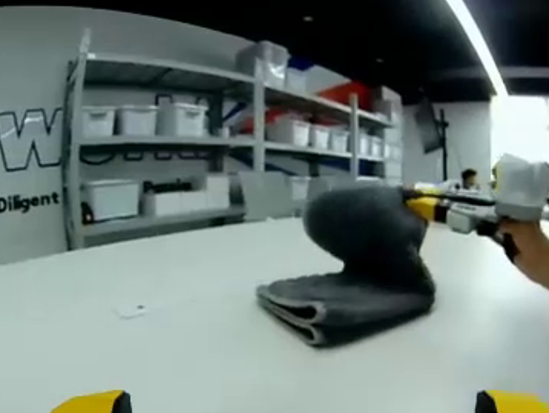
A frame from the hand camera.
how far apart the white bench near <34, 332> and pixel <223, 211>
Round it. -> 225 centimetres.
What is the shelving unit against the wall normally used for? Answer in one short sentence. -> It is used for storing things.
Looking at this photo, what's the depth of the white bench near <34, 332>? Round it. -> 30 centimetres.
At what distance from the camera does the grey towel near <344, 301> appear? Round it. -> 32 centimetres.
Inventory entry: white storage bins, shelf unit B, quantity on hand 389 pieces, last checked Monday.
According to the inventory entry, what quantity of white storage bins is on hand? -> 389 pieces
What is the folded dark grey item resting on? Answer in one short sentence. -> It is resting on a white tabletop.
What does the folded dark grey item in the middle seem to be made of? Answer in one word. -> Fabric
